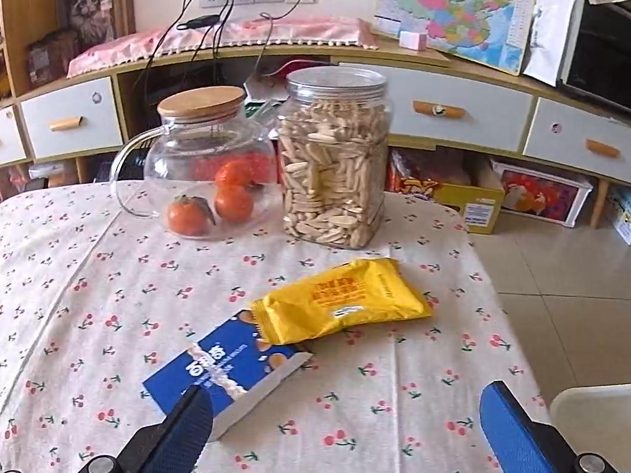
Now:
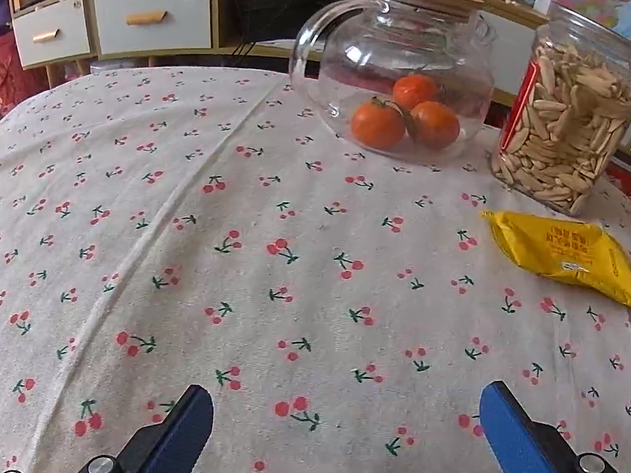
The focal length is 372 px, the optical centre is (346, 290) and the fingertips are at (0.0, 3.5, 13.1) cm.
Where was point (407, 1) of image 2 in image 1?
[184, 121]
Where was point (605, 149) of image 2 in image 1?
[359, 185]
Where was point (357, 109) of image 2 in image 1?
[169, 209]
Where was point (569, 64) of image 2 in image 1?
[298, 129]
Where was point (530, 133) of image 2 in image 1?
[293, 192]
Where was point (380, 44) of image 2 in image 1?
[172, 158]
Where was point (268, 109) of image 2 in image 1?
[122, 218]
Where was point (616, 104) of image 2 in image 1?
[350, 145]
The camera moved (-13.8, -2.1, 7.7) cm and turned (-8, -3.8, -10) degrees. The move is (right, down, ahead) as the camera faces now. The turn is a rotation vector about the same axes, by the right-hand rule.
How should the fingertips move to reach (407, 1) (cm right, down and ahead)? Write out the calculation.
Same point in image 1: (184, 121)
Lens distortion: too large to triangulate
Depth by eye: about 18.2 cm
Right of the camera: about 3.9 cm
Down from the camera: about -18.6 cm
Offset = (right, down, depth) - fingertips = (3.9, -18.6, 18.2) - (0.0, 3.5, 13.1) = (3.9, -22.1, 5.1) cm
If I closed now, would that point be between the fingertips? no
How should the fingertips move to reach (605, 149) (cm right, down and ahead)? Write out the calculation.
Same point in image 1: (359, 185)
Lens distortion: too large to triangulate
Depth by eye: about 20.5 cm
Right of the camera: about 18.6 cm
Down from the camera: about -10.2 cm
Offset = (right, down, depth) - fingertips = (18.6, -10.2, 20.5) - (0.0, 3.5, 13.1) = (18.6, -13.7, 7.4) cm
If I closed now, would that point be between the fingertips? no
